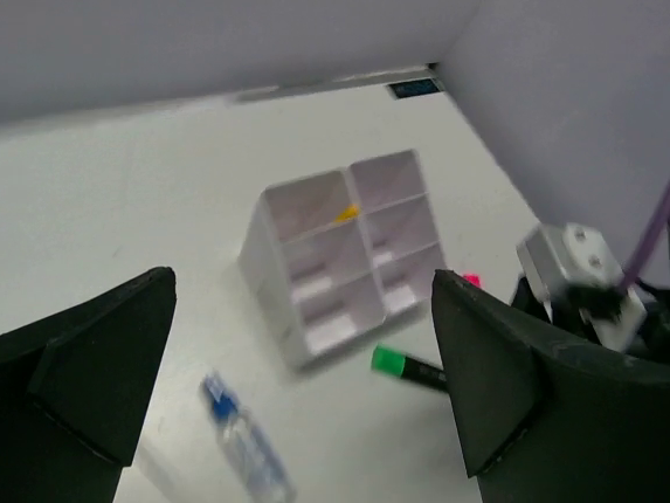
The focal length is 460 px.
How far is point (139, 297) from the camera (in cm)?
12.2
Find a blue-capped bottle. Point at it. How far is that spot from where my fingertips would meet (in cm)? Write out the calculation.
Where the fingertips would meet: pixel (300, 278), depth: about 14.9 cm
Blue-capped bottle: pixel (249, 453), depth: about 42.6 cm
Ahead = object depth - fingertip depth = 42.6 - 14.9 = 27.7 cm
Right of the fingertips: about -5.8 cm
Down from the fingertips: about 19.5 cm
Straight-line distance = sqrt(ahead^2 + right^2 + down^2) = sqrt(27.7^2 + (-5.8)^2 + 19.5^2) = 34.4 cm
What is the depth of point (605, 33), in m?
0.619
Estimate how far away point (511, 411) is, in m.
0.087
